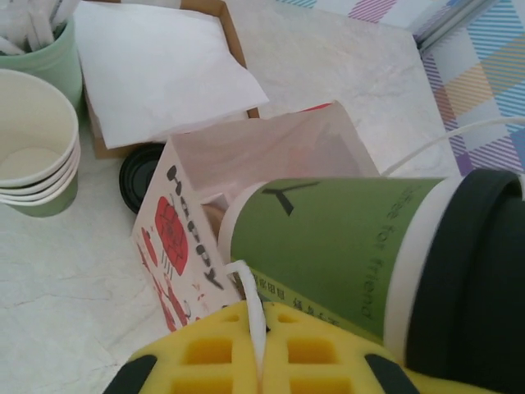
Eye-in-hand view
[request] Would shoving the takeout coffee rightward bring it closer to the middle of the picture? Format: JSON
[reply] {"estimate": "no"}
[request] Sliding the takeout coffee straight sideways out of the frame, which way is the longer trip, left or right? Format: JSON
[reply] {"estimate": "left"}
